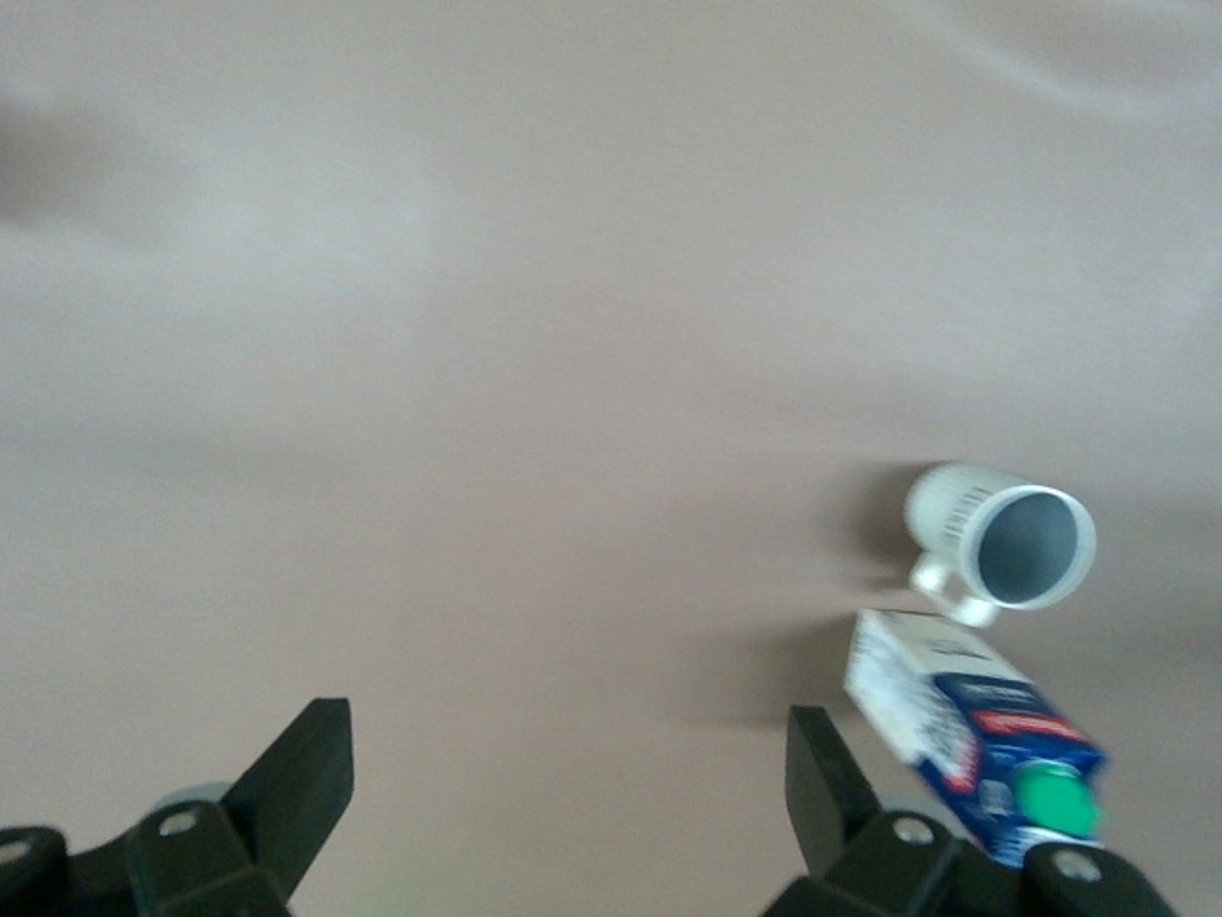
Should the camera pan right to bring the cup to the centre of the shot?
yes

Would the cup fit inside a box that only just holds the green cap at <1054, 797>?
no

Using top-left origin pixel coordinates, which of the cup or the green cap at <1054, 797> has the minimum vertical coordinate?
the cup

Is the statement that the cup outsizes the green cap at <1054, 797> in real life untrue?
no

If you ran np.flipud on the photo, which side would the cup appear on, left or right?
right

